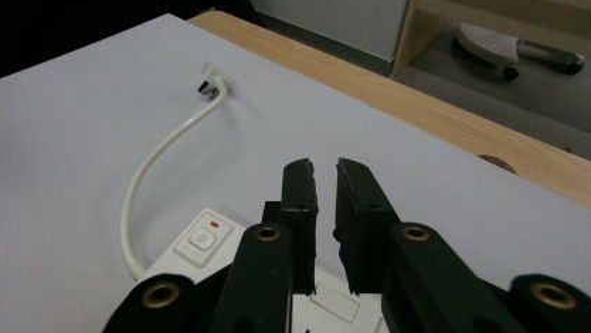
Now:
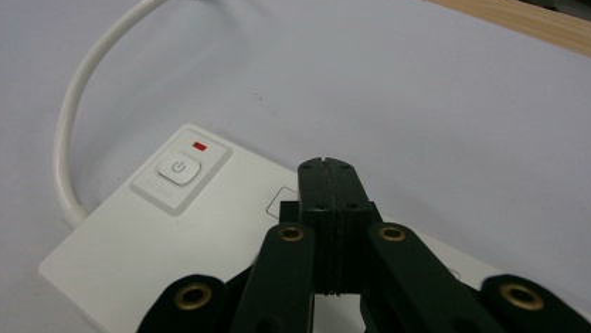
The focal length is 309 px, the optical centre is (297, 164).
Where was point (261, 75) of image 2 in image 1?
[253, 166]
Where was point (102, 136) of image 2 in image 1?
[146, 211]
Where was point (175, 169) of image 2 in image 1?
[200, 239]
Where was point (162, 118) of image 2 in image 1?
[186, 198]
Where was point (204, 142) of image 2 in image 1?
[217, 221]
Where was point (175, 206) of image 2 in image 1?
[200, 262]
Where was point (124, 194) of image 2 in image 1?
[169, 255]
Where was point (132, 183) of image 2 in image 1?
[174, 248]
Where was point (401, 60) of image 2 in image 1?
[349, 155]
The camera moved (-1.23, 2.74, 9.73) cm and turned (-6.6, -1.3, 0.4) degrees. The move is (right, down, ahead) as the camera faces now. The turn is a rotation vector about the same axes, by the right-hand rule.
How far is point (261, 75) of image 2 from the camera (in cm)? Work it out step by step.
Match in image 1: (253, 166)
Lens distortion: small
Corrected for the turn = (253, 166) rotated by (6.6, 1.3, -0.4) degrees = (260, 131)
Parallax in y = 131 - 75 = 56 px
Pixels from centre = 131 - 164 = -33 px
Depth = (focal length × move down - pixels from centre × move ahead) / parallax = (309 × 2.74 - (-33) × 9.73) / 56 = (846.66 - (-321.09)) / 56 = 1167.75 / 56 = 20.9 cm
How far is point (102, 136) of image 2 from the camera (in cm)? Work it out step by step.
Match in image 1: (146, 211)
Lens distortion: small
Corrected for the turn = (146, 211) rotated by (6.6, 1.3, -0.4) degrees = (156, 176)
Parallax in x = 156 - 102 = 54 px
Pixels from centre = 156 - 297 = -141 px
Depth = (focal length × move right - pixels from centre × move ahead) / parallax = (309 × (-1.23) - (-141) × 9.73) / 54 = (-380.07 - (-1371.93)) / 54 = 991.86 / 54 = 18.4 cm
